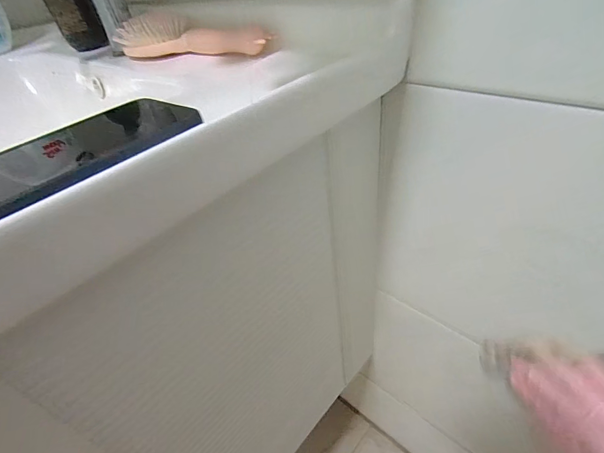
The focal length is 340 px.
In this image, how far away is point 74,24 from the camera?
0.508 m

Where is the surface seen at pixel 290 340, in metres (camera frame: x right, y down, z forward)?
(-0.015, 0.143, 0.422)

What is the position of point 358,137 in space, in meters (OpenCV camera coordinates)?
(0.055, -0.086, 0.329)

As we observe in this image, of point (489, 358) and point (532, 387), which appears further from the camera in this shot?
point (489, 358)

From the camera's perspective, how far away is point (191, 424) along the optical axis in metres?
0.361

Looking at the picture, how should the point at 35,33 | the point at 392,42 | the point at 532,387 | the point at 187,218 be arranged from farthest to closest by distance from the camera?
the point at 35,33, the point at 532,387, the point at 392,42, the point at 187,218

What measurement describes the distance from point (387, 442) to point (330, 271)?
1.995 feet

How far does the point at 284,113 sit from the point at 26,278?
0.156 meters

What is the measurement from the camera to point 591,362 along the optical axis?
313 millimetres

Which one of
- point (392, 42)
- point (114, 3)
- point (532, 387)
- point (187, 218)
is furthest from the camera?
point (114, 3)

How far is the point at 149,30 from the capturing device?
41.6 centimetres

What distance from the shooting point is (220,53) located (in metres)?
0.357

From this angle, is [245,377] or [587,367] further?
[245,377]

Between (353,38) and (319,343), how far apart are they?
0.360 m

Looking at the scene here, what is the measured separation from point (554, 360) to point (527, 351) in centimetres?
2.5

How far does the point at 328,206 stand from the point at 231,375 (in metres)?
0.225

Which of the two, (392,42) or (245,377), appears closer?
(392,42)

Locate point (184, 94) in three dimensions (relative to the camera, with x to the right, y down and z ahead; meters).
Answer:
(-0.113, -0.126, 0.325)

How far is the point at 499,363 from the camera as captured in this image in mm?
378

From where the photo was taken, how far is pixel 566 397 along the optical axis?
31.8 cm

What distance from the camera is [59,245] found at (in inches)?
5.65

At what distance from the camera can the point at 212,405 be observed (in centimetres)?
37.6

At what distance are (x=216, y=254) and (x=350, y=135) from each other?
0.541ft
